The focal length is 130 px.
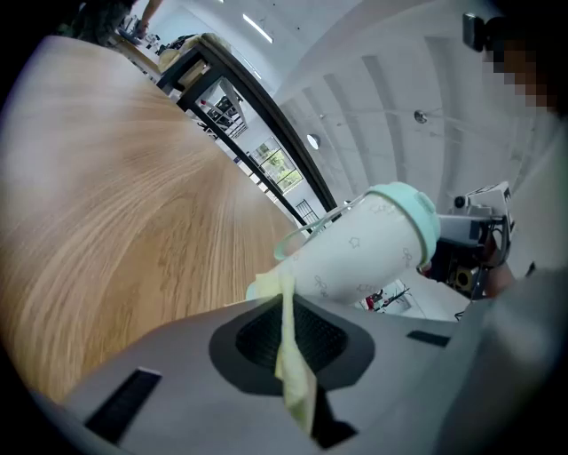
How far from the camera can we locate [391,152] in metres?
2.728

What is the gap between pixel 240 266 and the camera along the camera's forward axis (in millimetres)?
158

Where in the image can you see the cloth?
(297,383)

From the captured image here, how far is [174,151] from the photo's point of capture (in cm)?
16.1

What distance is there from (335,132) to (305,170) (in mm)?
4947

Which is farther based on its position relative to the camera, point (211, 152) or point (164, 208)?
point (211, 152)

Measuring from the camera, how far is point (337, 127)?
3743 millimetres

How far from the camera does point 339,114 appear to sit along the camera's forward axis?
3201 mm

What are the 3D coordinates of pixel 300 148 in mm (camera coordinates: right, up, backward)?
(75, 361, -549)

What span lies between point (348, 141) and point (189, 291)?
5.428 metres

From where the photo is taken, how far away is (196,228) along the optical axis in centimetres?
13.1

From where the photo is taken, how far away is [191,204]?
143mm

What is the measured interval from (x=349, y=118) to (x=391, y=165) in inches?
73.55

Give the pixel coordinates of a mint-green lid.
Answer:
(416, 218)

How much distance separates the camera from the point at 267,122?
46.1 cm

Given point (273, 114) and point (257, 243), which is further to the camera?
point (273, 114)

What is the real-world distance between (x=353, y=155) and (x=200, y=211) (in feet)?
18.189

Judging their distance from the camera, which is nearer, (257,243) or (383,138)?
(257,243)

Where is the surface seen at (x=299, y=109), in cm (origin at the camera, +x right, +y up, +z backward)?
(64.8, 487.9, -440.1)
